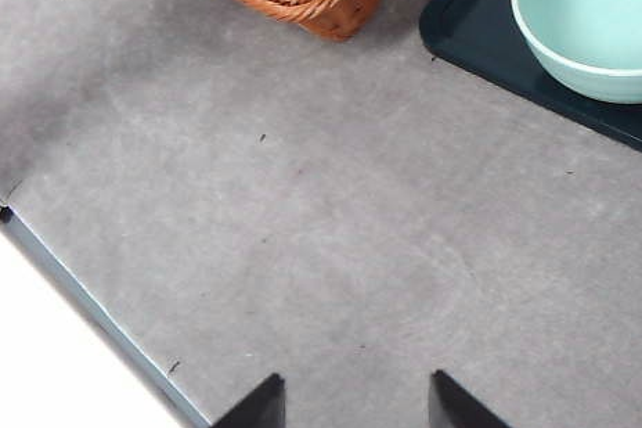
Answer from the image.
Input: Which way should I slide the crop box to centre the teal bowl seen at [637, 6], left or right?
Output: right
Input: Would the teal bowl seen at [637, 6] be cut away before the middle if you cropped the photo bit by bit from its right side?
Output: yes
